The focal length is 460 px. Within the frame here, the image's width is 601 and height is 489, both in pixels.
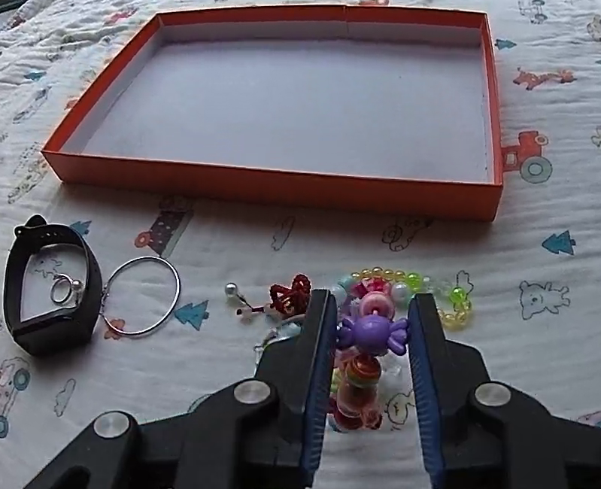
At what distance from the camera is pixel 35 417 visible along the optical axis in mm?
207

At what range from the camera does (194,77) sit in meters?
0.358

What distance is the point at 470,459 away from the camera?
6.6 centimetres

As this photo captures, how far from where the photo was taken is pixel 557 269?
209 mm

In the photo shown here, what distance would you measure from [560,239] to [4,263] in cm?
34.9

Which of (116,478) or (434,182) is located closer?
(116,478)

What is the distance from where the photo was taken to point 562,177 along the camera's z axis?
0.792 ft

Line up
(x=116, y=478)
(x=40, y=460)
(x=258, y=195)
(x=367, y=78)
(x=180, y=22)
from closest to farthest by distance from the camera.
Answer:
(x=116, y=478), (x=40, y=460), (x=258, y=195), (x=367, y=78), (x=180, y=22)

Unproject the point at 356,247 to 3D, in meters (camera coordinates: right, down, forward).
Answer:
(0.029, 0.001, 0.241)

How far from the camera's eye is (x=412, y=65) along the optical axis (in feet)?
1.064

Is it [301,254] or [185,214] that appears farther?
[185,214]

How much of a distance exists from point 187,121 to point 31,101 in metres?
0.210

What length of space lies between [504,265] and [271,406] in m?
0.177

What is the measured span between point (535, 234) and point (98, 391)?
0.242m

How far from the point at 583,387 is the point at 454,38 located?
0.925ft

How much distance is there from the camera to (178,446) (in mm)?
73

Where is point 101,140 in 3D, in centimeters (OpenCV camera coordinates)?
(-15.7, -7.5, 33.1)

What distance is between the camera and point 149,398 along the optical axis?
20.8 cm

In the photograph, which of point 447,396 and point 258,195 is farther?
point 258,195

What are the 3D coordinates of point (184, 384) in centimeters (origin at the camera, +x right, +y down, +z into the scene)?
(-5.6, 6.7, 21.1)

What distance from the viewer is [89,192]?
30.0 cm

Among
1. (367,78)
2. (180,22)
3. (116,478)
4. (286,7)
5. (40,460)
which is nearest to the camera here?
(116,478)

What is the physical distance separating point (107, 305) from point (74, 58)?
0.326 meters
